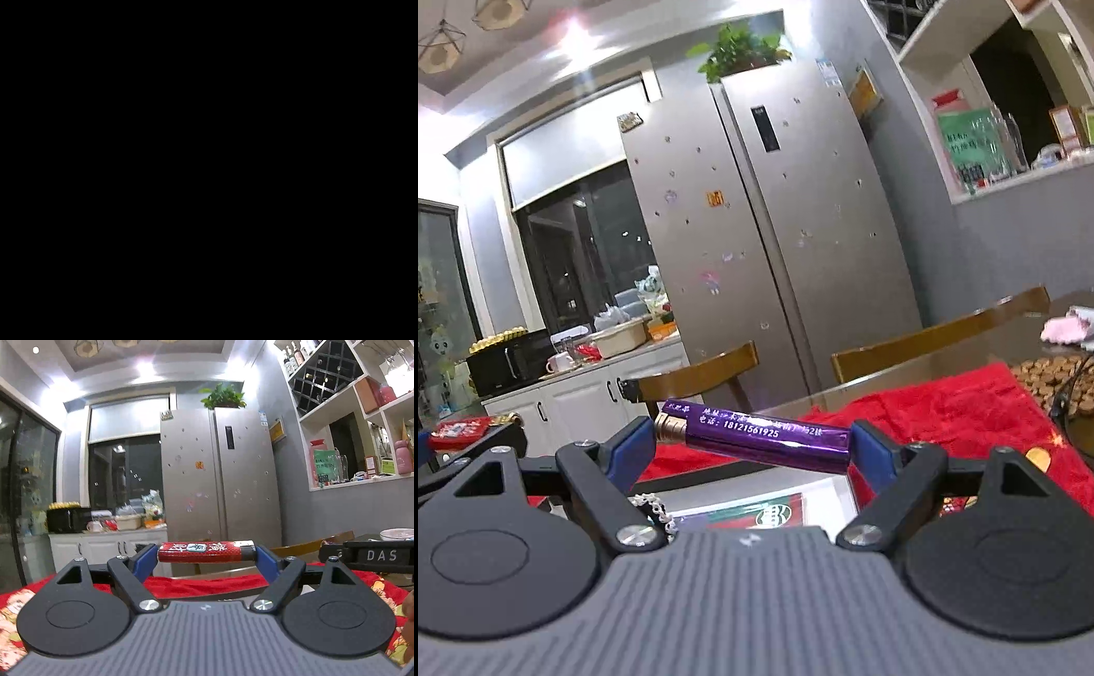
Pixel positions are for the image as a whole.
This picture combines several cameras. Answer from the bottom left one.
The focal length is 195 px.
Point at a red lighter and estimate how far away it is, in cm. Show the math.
Pixel: (204, 552)
Edge pixels: (206, 541), (207, 563)
Apparent span = √((207 - 206)² + (563 - 541)²) = 22 px
Real span ≈ 1.7 cm
Distance = focal length × real span / apparent span = 195 × 1.7 / 22 = 15.1 cm
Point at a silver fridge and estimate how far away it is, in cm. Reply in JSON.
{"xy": [220, 474], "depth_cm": 146.0}
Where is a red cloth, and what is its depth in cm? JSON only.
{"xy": [207, 584], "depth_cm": 44.1}
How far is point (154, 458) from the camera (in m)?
2.206
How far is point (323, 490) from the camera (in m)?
1.069
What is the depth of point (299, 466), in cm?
131.8
